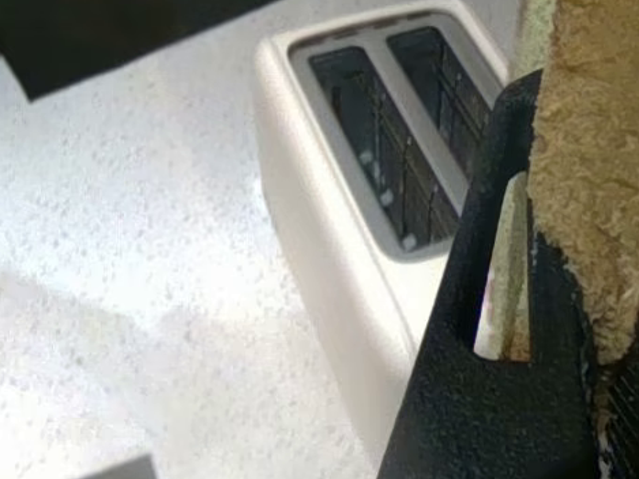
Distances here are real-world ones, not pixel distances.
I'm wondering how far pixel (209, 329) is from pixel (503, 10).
14.2 in.
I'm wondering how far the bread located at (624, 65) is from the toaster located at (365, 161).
12.7 in.
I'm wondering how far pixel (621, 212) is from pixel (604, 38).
0.7 in.
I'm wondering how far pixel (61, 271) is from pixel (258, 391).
5.8 in.
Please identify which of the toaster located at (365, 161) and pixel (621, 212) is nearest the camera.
Pixel (621, 212).
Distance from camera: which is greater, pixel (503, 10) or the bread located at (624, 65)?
Pixel (503, 10).
